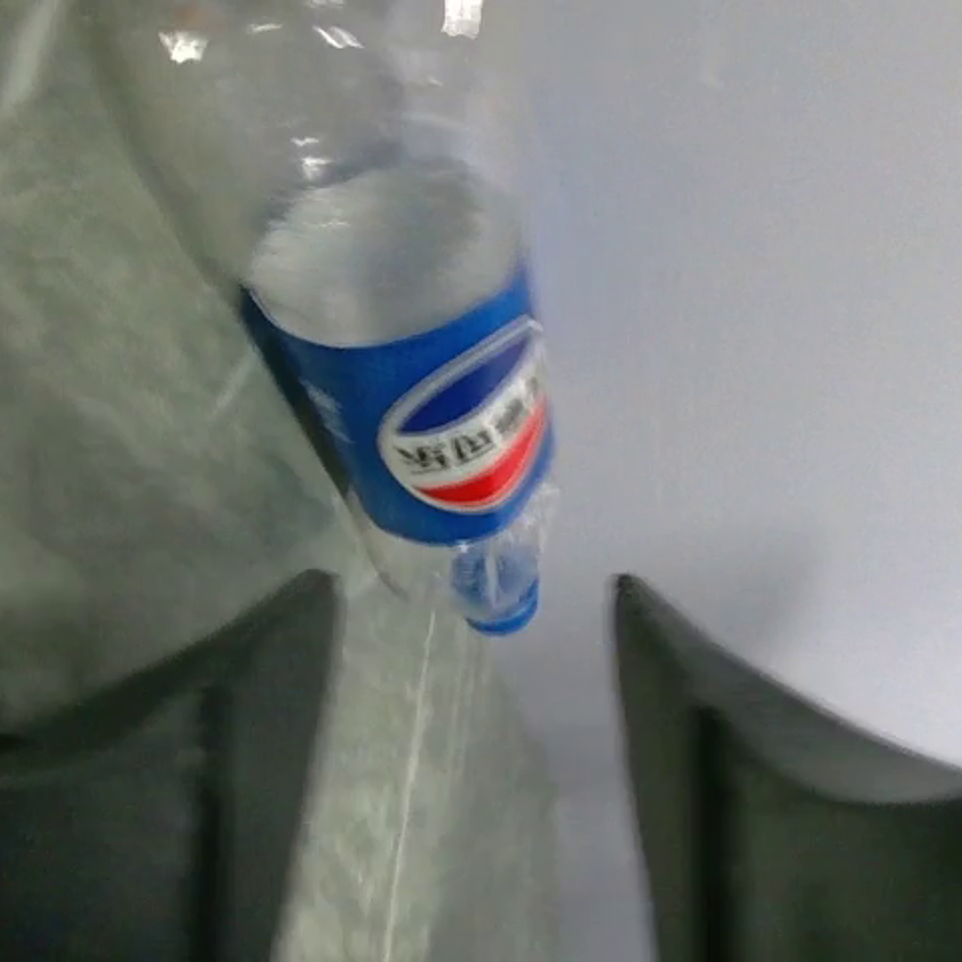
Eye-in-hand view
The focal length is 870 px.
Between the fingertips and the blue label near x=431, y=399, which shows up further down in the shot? the fingertips
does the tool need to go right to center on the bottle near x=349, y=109 nope
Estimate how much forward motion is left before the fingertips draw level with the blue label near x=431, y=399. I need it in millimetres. 44 mm
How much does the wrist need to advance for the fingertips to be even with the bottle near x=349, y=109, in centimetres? 7.7 cm
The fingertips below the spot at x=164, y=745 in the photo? nope
